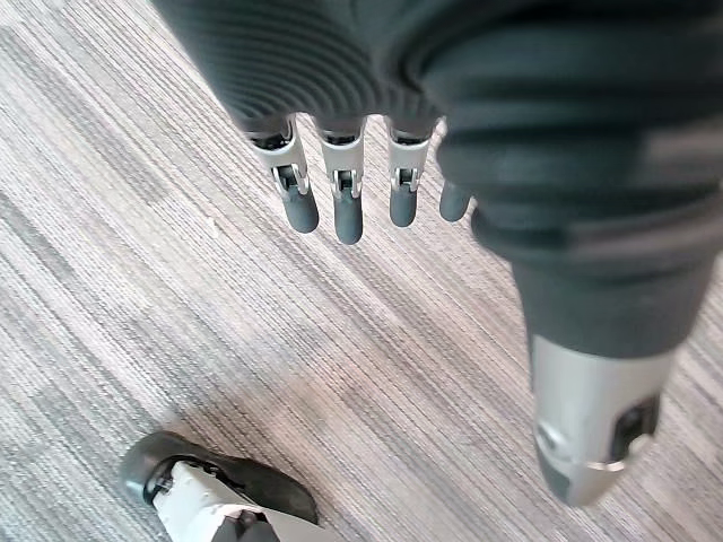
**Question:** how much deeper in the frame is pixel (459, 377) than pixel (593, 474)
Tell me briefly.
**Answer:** In this image, pixel (459, 377) is behind pixel (593, 474) by roughly 35.2 centimetres.

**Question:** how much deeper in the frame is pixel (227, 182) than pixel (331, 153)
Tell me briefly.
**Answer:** In this image, pixel (227, 182) is behind pixel (331, 153) by roughly 28.4 centimetres.

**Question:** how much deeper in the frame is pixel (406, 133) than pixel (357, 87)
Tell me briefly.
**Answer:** In this image, pixel (406, 133) is behind pixel (357, 87) by roughly 4.7 centimetres.

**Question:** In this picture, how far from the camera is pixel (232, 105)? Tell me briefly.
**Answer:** From where the picture was taken, pixel (232, 105) is about 8.6 centimetres away.

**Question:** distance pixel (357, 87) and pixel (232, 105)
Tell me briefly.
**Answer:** The distance separating pixel (357, 87) and pixel (232, 105) is roughly 3.5 centimetres.

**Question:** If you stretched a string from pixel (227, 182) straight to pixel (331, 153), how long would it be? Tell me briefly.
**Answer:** The segment joining pixel (227, 182) and pixel (331, 153) has a length of 33.3 centimetres.

